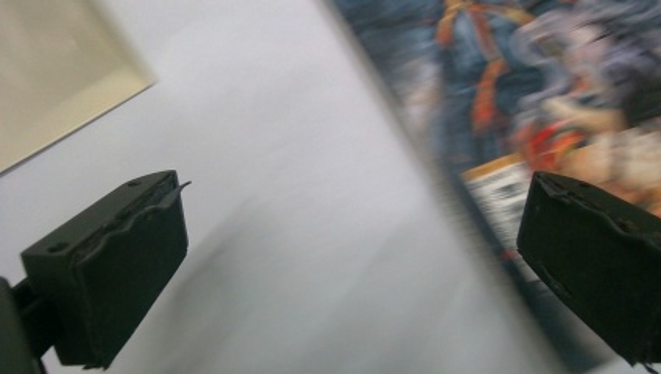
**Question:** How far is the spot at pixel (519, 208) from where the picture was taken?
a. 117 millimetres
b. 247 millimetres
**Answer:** a

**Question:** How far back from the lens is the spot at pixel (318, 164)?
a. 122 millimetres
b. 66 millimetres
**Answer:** a

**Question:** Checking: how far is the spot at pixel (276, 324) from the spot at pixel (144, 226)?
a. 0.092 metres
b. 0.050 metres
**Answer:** b

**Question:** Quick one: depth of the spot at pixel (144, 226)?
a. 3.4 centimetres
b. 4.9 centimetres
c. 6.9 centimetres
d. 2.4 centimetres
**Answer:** c

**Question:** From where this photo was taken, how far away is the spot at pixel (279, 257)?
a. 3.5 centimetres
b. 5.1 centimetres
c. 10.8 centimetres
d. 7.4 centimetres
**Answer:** c

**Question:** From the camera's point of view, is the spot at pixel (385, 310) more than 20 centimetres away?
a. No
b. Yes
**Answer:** a

